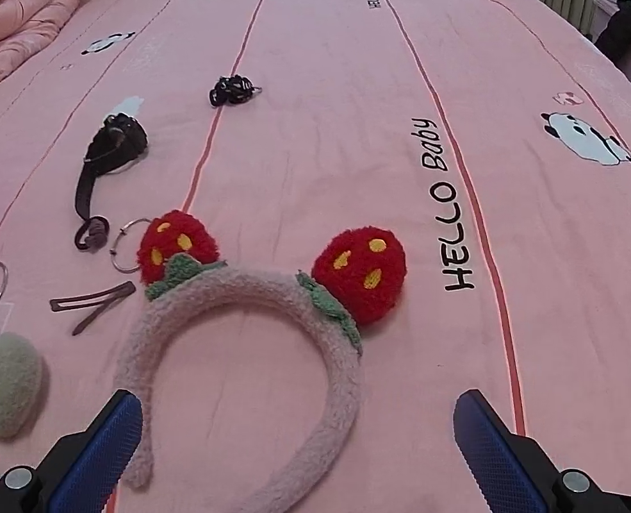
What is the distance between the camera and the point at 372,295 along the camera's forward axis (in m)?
0.231

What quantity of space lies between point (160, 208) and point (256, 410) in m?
0.201

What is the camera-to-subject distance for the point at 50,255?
30.9 centimetres

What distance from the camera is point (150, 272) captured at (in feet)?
0.816

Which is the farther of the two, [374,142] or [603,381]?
[374,142]

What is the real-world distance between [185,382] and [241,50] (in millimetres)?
496

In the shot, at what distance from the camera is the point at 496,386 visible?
0.217 meters

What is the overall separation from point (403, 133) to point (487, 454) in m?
0.329

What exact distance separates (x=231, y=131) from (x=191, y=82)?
0.527 ft

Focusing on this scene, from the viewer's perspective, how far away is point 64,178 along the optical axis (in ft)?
1.248

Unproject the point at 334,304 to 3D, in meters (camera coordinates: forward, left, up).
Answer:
(0.220, -0.010, -0.027)

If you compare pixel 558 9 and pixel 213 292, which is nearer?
pixel 213 292

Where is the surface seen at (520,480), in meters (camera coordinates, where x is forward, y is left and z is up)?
(0.069, -0.047, -0.049)

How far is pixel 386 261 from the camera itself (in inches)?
9.45

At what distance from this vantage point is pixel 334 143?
36.1cm

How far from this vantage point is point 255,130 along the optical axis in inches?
15.26

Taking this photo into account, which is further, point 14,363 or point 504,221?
point 504,221

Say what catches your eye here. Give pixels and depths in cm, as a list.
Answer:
- watch (114,147): 39.1 cm
- headband (245,285): 24.3 cm
